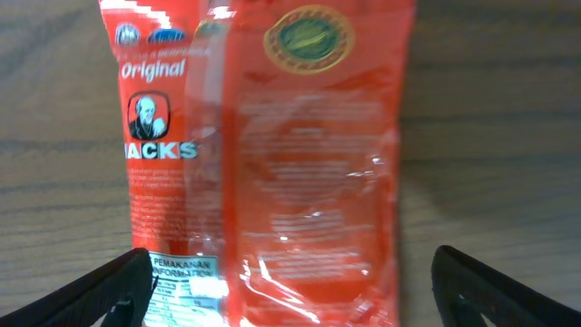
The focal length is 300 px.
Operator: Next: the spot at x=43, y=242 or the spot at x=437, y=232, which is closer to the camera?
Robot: The spot at x=437, y=232.
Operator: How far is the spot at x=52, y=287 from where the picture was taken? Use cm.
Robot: Roughly 16 cm.
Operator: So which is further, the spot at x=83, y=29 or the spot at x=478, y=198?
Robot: The spot at x=83, y=29.
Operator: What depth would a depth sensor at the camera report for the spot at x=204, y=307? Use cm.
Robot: Roughly 10 cm.
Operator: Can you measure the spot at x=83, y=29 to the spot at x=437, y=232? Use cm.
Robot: Roughly 18 cm.
